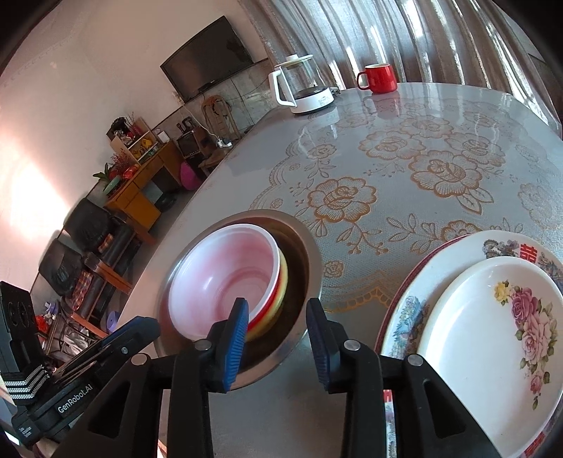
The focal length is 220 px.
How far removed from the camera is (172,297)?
18.2cm

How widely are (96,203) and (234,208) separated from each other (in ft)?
9.372

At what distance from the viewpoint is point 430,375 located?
53 mm

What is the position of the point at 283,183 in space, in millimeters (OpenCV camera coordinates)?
(10, -100, 335)

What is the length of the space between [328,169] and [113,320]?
2.235m

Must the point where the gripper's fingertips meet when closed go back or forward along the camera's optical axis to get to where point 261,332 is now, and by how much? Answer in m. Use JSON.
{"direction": "forward", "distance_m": 0.020}

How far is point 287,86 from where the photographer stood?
0.459 m

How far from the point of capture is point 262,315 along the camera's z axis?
0.477 feet

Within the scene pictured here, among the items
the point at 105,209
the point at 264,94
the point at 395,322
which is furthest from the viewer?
the point at 105,209

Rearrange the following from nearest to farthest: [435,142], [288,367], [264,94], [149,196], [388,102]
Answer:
1. [288,367]
2. [435,142]
3. [388,102]
4. [264,94]
5. [149,196]

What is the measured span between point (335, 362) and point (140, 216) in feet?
9.070

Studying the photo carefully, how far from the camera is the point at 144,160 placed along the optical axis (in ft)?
7.747

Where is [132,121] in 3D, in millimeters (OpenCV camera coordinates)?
(-2089, -1808, 2229)

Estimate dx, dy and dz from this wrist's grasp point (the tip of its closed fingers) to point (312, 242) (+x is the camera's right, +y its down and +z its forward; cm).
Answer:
(2.6, -3.9, 3.4)

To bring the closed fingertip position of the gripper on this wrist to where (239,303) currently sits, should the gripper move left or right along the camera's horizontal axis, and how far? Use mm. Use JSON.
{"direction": "left", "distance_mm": 21}

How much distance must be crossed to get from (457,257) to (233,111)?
2.348 meters

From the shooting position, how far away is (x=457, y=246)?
0.381ft

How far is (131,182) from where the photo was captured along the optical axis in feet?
6.864

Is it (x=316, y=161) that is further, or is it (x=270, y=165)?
(x=270, y=165)

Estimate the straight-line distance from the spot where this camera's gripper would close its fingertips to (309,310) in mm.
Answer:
31

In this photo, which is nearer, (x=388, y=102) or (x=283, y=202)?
(x=283, y=202)

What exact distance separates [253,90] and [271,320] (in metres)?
2.159

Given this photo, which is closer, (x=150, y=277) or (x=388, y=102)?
(x=150, y=277)

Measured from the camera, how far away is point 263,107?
70.47 inches

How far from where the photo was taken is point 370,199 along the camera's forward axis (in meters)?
0.237

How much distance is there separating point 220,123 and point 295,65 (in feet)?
6.206

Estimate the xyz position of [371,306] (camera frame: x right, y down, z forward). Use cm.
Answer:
(7.9, 5.0, 16.4)
